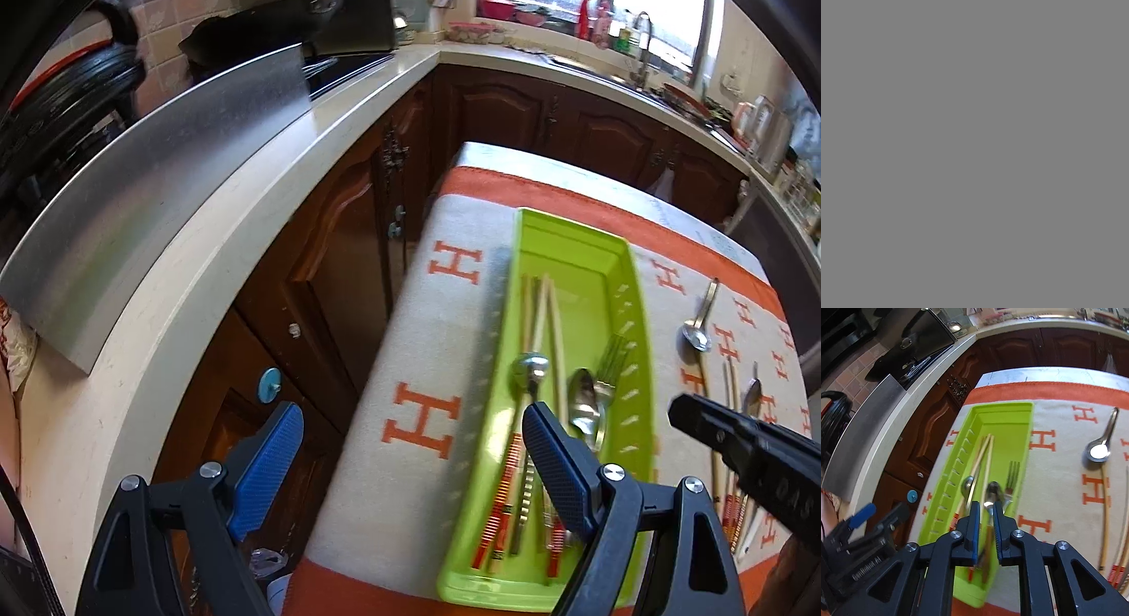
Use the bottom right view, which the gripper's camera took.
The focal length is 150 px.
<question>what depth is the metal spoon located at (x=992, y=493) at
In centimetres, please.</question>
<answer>19.8cm</answer>
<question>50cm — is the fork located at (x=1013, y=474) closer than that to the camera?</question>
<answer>yes</answer>
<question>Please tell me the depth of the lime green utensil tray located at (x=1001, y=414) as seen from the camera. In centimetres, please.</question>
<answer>25.6cm</answer>
